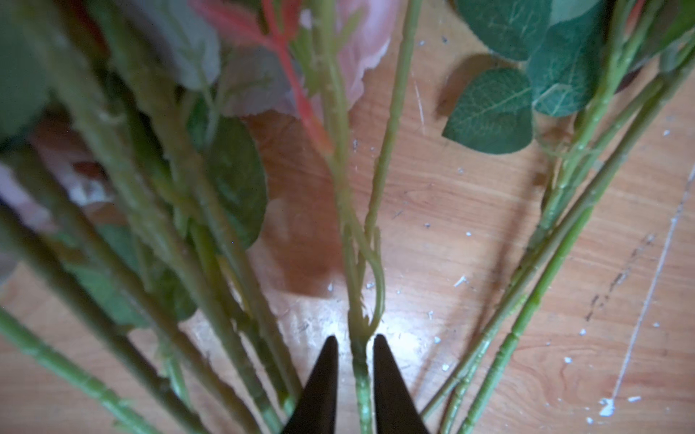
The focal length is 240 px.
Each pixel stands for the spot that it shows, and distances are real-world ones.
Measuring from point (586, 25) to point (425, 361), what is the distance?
0.156 m

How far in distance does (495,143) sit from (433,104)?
2.8cm

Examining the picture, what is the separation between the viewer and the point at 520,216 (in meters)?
0.119

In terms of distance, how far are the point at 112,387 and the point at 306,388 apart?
0.329ft

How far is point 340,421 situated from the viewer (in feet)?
0.417

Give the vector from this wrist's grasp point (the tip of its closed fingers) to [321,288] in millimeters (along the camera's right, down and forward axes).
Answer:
(-14, -17, 17)

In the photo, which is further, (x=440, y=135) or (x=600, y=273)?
(x=600, y=273)

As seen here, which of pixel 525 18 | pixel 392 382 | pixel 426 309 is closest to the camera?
pixel 392 382

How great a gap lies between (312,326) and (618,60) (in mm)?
161

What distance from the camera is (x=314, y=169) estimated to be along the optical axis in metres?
0.099

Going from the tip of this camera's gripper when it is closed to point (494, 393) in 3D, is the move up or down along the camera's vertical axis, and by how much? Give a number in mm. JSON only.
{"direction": "down", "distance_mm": 49}

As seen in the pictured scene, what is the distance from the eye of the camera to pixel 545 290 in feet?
0.387

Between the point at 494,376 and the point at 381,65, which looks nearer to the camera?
the point at 381,65

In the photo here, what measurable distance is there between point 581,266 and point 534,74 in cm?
10.0

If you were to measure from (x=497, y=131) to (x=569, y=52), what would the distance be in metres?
0.045

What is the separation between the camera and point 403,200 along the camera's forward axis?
108mm

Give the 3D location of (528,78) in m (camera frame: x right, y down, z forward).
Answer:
(0.072, -0.050, 0.100)

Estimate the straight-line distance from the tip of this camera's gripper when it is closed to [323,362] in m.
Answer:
0.020

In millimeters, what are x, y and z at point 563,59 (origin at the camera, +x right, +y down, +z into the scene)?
(86, -57, 99)

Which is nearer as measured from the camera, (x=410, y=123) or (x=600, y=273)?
(x=410, y=123)

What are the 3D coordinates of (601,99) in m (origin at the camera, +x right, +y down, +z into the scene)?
(0.099, -0.041, 0.097)

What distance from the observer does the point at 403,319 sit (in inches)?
4.76

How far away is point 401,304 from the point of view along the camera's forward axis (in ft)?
0.390

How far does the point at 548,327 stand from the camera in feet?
0.451

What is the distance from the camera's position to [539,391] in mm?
147

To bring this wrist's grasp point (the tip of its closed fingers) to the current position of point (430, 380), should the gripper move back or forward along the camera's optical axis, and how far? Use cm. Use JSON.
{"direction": "forward", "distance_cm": 3.7}

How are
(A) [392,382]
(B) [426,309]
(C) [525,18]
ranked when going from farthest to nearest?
(B) [426,309]
(C) [525,18]
(A) [392,382]
